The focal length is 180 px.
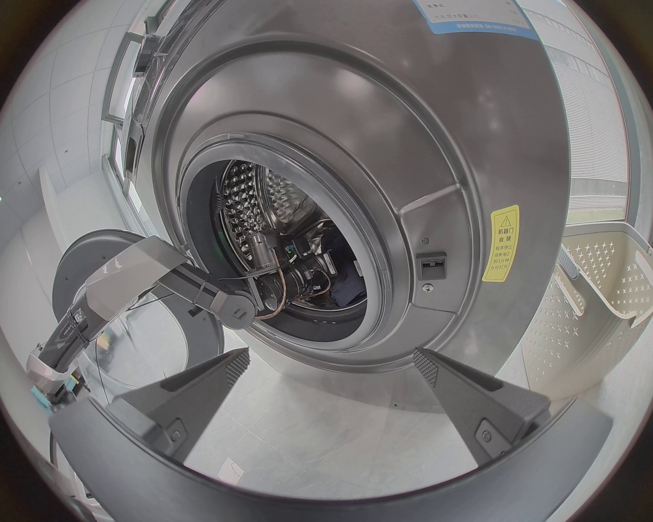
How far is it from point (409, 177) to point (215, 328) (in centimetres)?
41.7

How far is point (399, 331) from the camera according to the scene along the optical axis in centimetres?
17.6

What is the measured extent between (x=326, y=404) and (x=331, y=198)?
573mm

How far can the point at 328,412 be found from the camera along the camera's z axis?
1.367 ft

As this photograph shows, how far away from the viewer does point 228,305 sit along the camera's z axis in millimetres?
220

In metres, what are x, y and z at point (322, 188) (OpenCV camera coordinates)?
(-0.003, -0.050, 0.117)

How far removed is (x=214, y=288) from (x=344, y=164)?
22.0 cm

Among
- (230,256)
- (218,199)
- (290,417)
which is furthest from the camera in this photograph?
(290,417)

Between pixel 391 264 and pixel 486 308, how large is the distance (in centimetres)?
8.9

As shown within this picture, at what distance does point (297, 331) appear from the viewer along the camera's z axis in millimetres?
313

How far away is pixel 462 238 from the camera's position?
0.313 feet

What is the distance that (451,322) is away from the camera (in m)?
0.136

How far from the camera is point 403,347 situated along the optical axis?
190 mm

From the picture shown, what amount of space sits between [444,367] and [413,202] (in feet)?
0.307

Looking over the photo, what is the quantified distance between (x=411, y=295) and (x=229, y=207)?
1.001 feet

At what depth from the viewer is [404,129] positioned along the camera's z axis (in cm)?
7.6

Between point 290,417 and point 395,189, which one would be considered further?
point 290,417

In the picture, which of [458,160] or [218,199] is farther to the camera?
[218,199]

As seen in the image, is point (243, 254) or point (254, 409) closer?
point (243, 254)

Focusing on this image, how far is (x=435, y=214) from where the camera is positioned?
98 mm

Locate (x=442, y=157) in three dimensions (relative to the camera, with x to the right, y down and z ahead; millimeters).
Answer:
(62, -55, 76)

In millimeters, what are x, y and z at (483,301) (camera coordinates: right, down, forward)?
(122, 32, 108)

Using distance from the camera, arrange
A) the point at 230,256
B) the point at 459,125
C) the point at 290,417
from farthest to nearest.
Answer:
1. the point at 290,417
2. the point at 230,256
3. the point at 459,125
